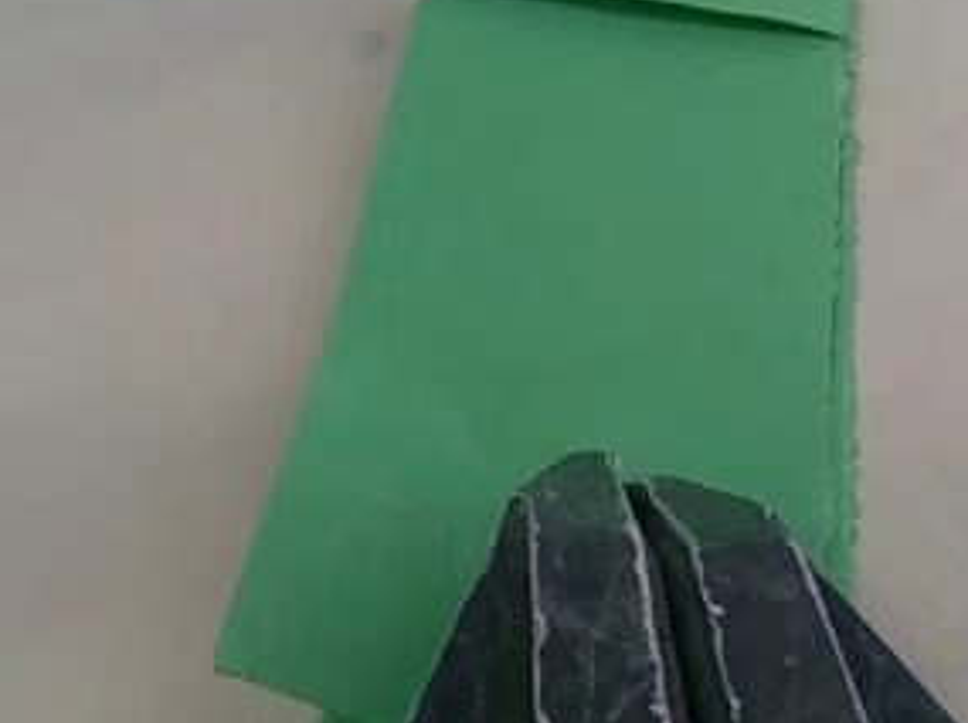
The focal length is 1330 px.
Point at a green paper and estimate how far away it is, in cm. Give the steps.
Pixel: (602, 256)
Opposite edges: (356, 242), (852, 399)
Size in pixels = √((852 - 356)² + (399 - 242)²) = 520 px
Real size ≈ 4.6 cm
Depth = focal length × real size / size in pixels = 1330 × 4.6 / 520 = 11.8 cm
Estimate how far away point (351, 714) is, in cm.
9.8
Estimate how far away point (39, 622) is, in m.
0.107
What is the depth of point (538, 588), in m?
0.074
